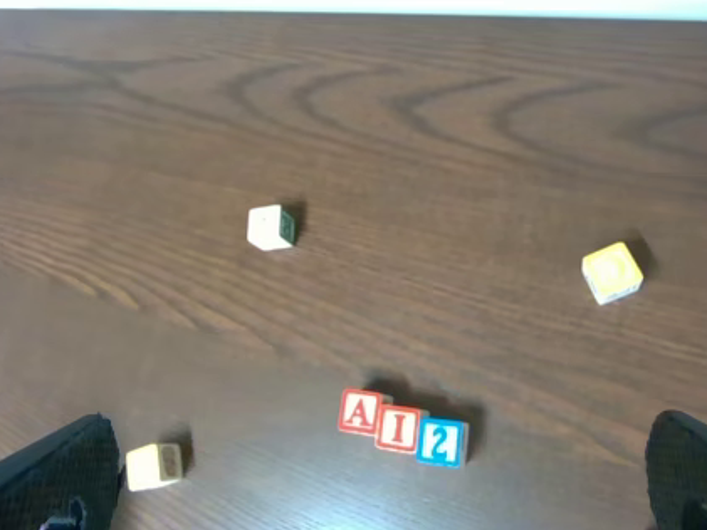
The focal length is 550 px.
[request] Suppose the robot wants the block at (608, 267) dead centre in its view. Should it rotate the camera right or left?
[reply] right
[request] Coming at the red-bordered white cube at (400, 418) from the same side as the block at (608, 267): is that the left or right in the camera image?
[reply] right
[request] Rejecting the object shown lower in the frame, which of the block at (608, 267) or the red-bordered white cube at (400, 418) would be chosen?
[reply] the block
